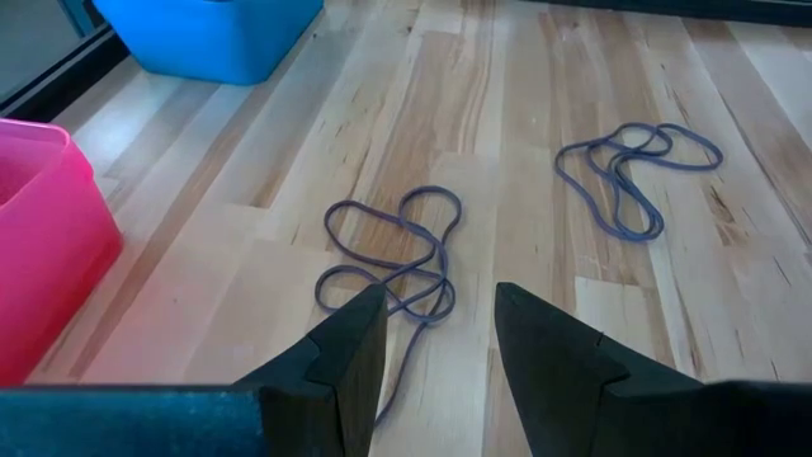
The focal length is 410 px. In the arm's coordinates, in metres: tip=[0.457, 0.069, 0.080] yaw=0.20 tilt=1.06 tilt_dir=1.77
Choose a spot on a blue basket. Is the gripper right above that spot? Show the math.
Blue basket: at (221, 42)
Spot straight below the gripper: (432, 411)
Error right in the image: about -0.144 m
Error up in the image: about 0.237 m
Image right, in the arm's axes = (cos(yaw), sin(yaw)) = (cos(0.20), sin(0.20)) = (0.980, 0.199)
Image up, in the arm's axes = (-sin(yaw), cos(yaw)) = (-0.199, 0.980)
Move = error right * image right + error up * image up = -0.144 * (0.980, 0.199) + 0.237 * (-0.199, 0.980) = (-0.188, 0.204) m
Target = tip + move = (0.457, 0.069) + (-0.188, 0.204) = (0.269, 0.273) m
Distance to move = sqrt((-0.188)^2 + 0.204^2) = 0.277 m
Lined up (within 0.02 m)? 0.277 >= 0.02, so no
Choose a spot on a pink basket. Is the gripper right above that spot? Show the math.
Pink basket: at (60, 236)
Spot straight below the gripper: (432, 411)
Error right in the image: about -0.166 m
Error up in the image: about 0.061 m
Image right, in the arm's axes = (cos(yaw), sin(yaw)) = (cos(0.20), sin(0.20)) = (0.980, 0.199)
Image up, in the arm's axes = (-sin(yaw), cos(yaw)) = (-0.199, 0.980)
Move = error right * image right + error up * image up = -0.166 * (0.980, 0.199) + 0.061 * (-0.199, 0.980) = (-0.175, 0.027) m
Target = tip + move = (0.457, 0.069) + (-0.175, 0.027) = (0.282, 0.096) m
Distance to move = sqrt((-0.175)^2 + 0.027^2) = 0.177 m
Lined up (within 0.02 m)? 0.177 >= 0.02, so no
